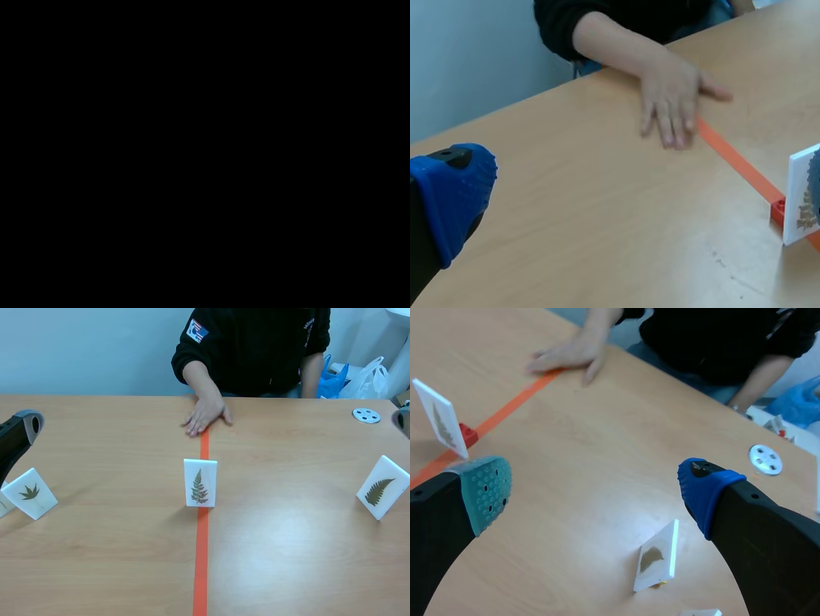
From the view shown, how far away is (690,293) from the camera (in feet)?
1.206

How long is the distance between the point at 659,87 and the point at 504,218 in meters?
0.272

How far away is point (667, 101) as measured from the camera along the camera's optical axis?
0.544m

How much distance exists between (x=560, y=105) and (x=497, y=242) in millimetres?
252

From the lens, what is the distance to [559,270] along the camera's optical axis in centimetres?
40.9

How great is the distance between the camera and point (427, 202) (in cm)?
8.9

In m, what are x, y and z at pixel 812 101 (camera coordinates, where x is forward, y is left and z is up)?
(0.530, -0.268, 0.071)

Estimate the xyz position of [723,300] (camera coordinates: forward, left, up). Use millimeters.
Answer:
(357, -97, -132)

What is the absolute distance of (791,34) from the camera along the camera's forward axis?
66.4cm

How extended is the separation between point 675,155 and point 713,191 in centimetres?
7.4

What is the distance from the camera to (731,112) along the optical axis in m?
0.542

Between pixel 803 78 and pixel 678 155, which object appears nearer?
pixel 678 155

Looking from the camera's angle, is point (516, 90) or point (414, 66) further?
point (516, 90)

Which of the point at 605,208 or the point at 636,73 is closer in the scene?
the point at 605,208

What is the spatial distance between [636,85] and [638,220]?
0.865 feet

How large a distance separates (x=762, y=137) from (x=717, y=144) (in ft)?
0.189

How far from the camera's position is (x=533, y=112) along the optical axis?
2.039 ft

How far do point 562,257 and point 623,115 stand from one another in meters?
0.239

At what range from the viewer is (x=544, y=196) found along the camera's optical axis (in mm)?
488

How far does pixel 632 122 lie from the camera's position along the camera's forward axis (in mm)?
564

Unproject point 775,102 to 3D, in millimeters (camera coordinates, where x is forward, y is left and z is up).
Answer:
(542, -221, 71)

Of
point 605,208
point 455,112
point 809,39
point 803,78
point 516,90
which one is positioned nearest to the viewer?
point 605,208

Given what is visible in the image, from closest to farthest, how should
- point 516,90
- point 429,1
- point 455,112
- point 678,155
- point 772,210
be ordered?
1. point 772,210
2. point 678,155
3. point 429,1
4. point 455,112
5. point 516,90
